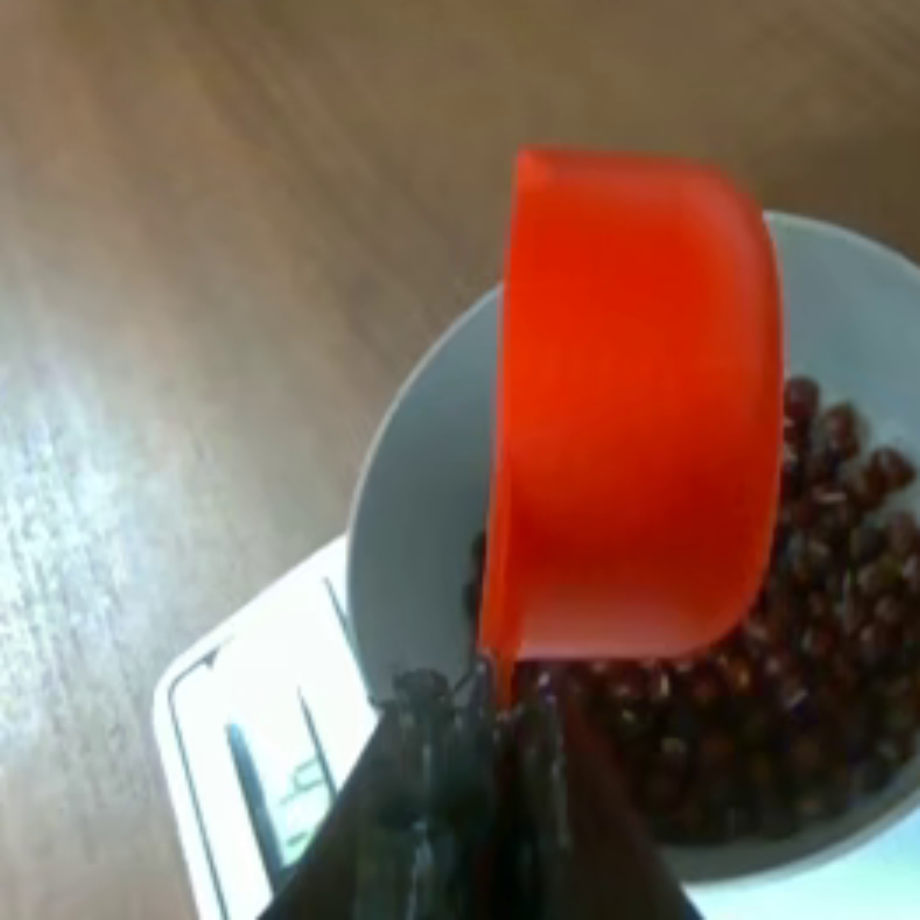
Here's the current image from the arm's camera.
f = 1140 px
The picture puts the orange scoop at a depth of 3.9 inches.
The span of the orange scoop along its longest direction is 1.9 inches.
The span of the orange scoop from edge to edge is 1.0 inches.
